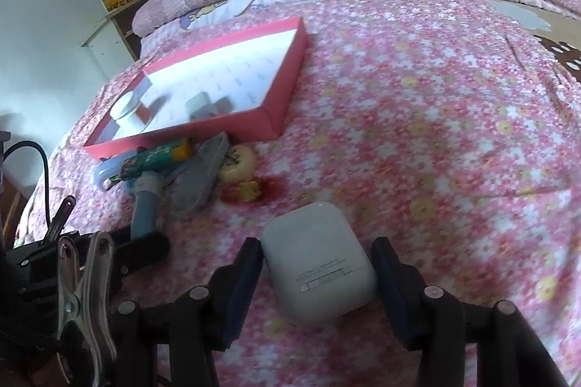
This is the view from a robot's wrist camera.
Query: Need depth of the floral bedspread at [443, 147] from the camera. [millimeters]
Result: 151 mm
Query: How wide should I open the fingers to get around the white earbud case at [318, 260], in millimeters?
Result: 40 mm
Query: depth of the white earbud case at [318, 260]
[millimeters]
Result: 102 mm
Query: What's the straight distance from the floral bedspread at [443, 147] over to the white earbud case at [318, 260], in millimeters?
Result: 108 mm
